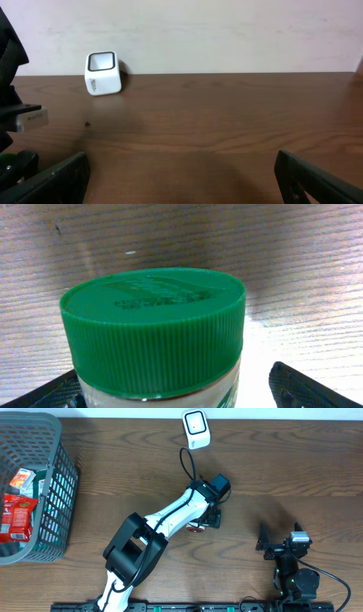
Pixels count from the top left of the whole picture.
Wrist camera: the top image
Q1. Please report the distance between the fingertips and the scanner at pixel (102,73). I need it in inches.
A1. Distance is 17.5 inches.

